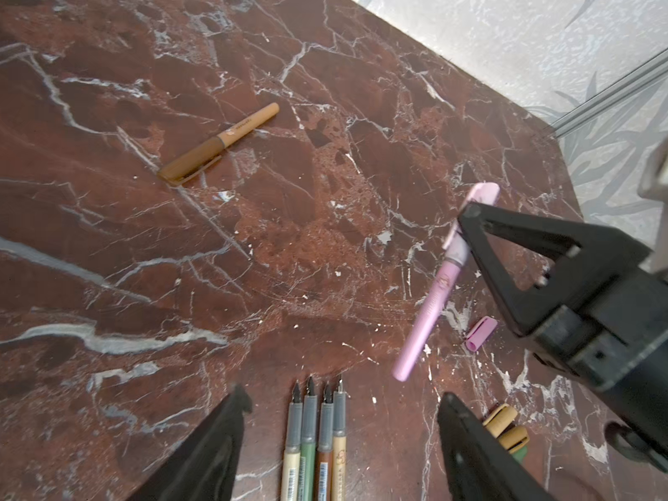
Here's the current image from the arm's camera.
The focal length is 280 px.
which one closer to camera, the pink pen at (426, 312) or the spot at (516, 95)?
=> pink pen at (426, 312)
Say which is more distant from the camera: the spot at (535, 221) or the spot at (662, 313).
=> spot at (535, 221)
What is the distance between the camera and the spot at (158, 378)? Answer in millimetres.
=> 193
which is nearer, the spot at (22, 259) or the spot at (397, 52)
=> spot at (22, 259)
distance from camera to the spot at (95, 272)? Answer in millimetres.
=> 195
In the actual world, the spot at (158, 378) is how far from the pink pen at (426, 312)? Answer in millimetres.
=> 186
